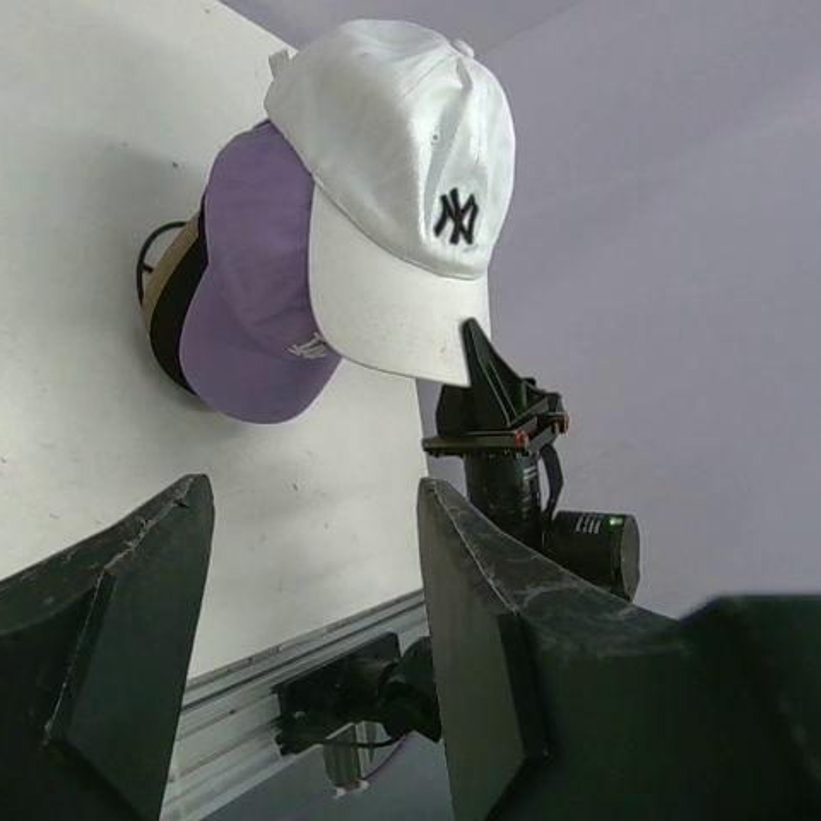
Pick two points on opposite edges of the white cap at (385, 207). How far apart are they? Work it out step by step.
Physical size ≈ 14.7 cm
Endpoints: (312, 225), (512, 178)
Apparent size = √((512 − 312)² + (225 − 178)²) = 205 px
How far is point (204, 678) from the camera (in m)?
0.59
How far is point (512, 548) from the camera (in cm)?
9.9
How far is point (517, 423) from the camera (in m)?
0.48
